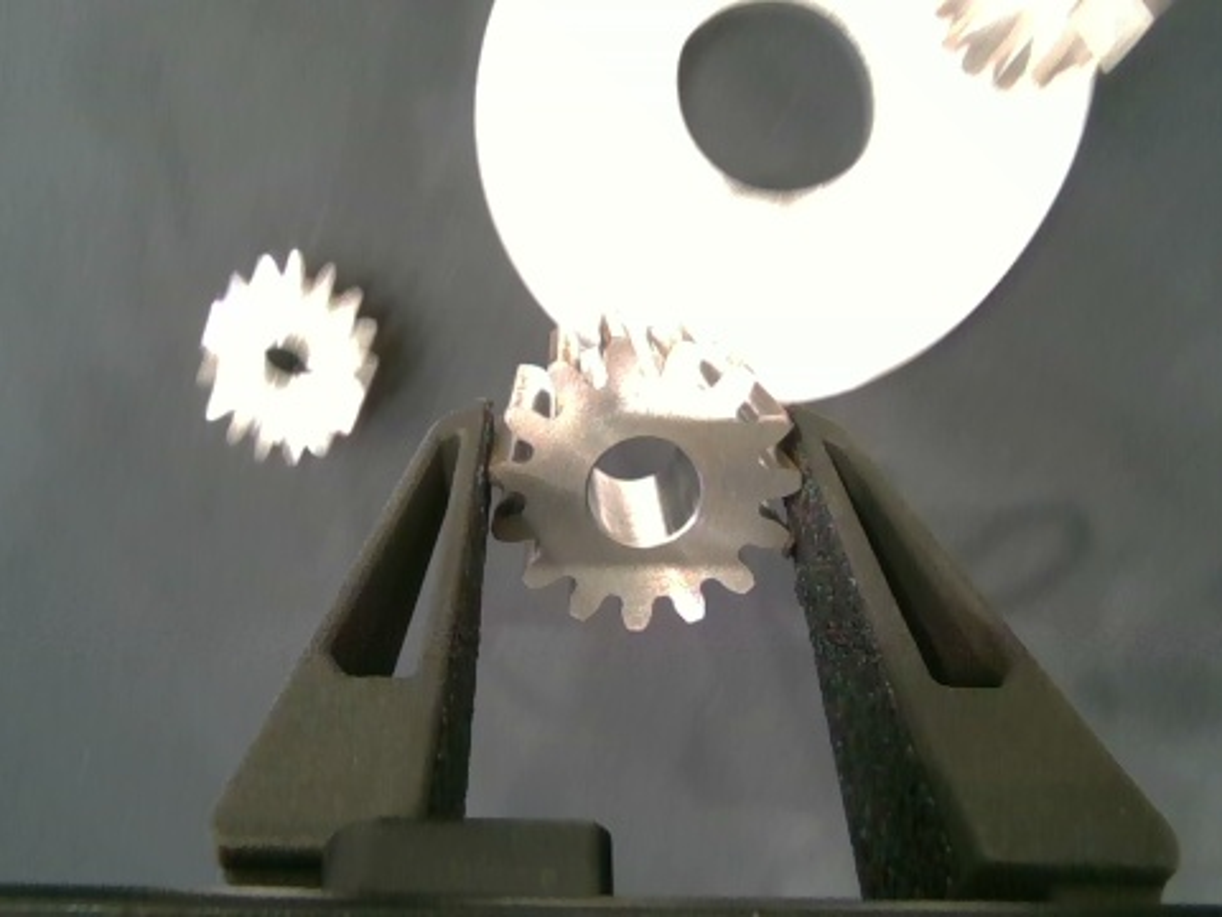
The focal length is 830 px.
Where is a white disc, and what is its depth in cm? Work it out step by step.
Location: (828, 276)
Edge pixels: (487, 201), (1052, 201)
Size in the image = 1052 − 487 = 565 px
True size ≈ 13.5 cm
Distance from the camera = focal length × true size / size in the image = 830 × 13.5 / 565 = 19.8 cm
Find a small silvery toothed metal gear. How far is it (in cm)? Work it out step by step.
Location: (602, 482)
Edge pixels: (496, 452), (773, 504)
Size in the image = √((773 − 496)² + (504 − 452)²) = 282 px
True size ≈ 3.8 cm
Distance from the camera = focal length × true size / size in the image = 830 × 3.8 / 282 = 11.2 cm
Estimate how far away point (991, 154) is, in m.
0.193
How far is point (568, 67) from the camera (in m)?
0.196
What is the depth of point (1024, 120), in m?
0.191
